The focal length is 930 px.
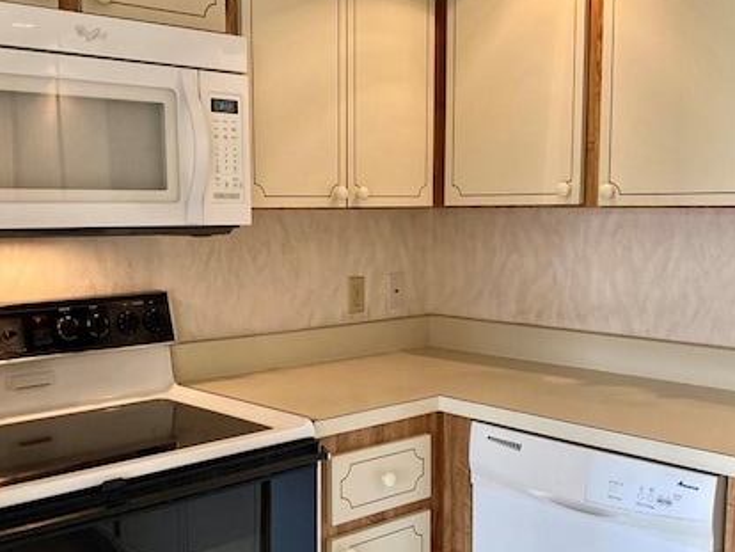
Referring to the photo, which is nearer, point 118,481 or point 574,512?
point 118,481

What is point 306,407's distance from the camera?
6.81 ft

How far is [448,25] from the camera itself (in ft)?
8.40

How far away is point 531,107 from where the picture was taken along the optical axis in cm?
237

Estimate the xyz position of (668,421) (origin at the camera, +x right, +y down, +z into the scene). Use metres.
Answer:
(0.64, 0.31, 1.97)

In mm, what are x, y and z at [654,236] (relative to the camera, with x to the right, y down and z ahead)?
(752, -101, 2470)

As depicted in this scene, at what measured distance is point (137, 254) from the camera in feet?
7.54

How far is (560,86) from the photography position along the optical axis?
2305 mm

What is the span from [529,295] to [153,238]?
43.7 inches

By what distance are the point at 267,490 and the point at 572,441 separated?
2.14 ft

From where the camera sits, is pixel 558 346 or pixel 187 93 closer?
pixel 187 93

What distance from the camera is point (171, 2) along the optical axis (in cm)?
200

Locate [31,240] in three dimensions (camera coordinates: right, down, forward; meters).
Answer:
(-0.76, -0.08, 2.09)

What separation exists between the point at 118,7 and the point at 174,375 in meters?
0.91

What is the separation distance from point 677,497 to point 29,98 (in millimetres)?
1448

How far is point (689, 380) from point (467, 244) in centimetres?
81

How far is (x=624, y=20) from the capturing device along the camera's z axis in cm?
218

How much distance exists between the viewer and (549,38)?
7.61 ft

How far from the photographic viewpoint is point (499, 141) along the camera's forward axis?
2.45 meters

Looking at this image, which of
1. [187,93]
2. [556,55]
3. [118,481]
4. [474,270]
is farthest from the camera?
[474,270]

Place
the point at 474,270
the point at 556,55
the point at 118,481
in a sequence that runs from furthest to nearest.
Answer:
the point at 474,270, the point at 556,55, the point at 118,481

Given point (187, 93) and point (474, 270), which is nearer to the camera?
point (187, 93)

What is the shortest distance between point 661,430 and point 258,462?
820 mm
